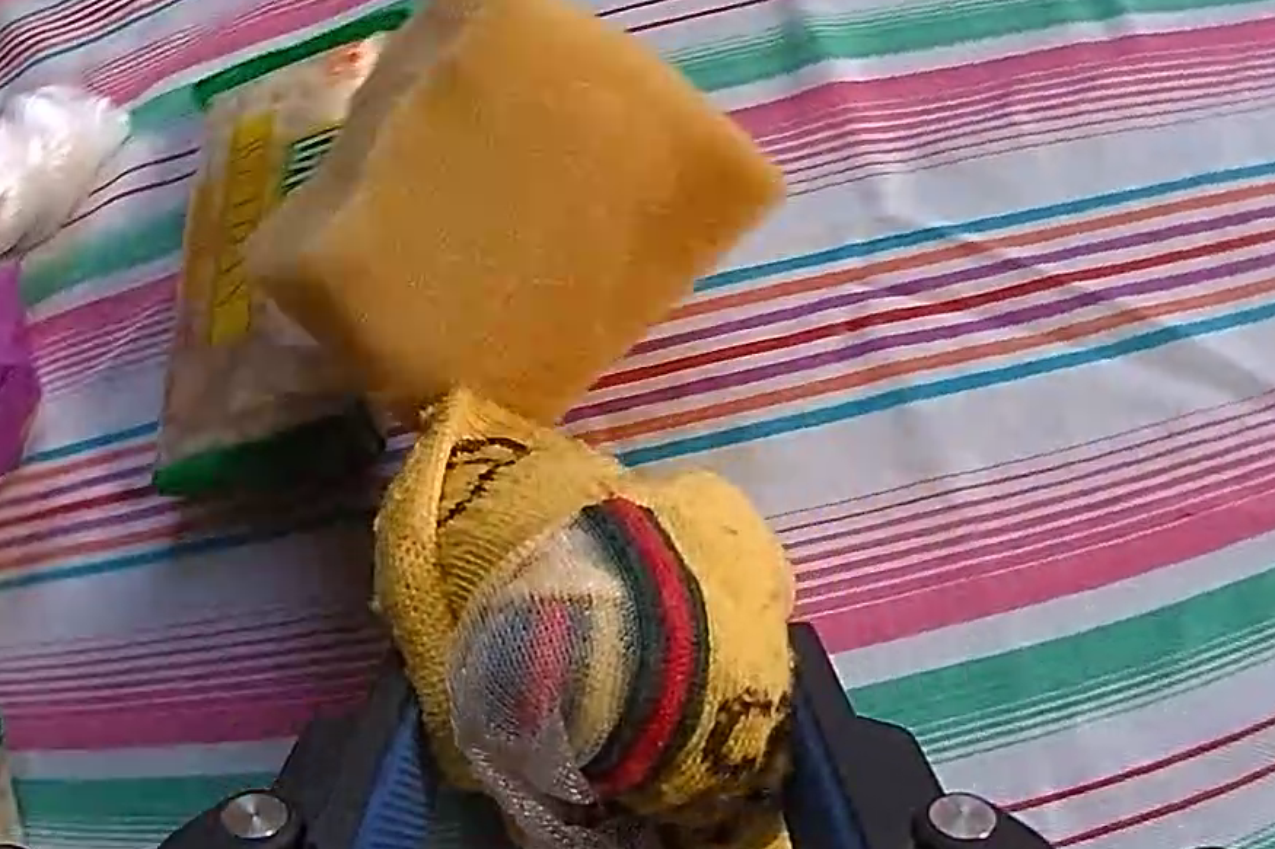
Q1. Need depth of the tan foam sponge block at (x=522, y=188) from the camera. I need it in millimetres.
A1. 129 millimetres

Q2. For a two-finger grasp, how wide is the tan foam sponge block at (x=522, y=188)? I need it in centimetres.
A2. 5.8 centimetres

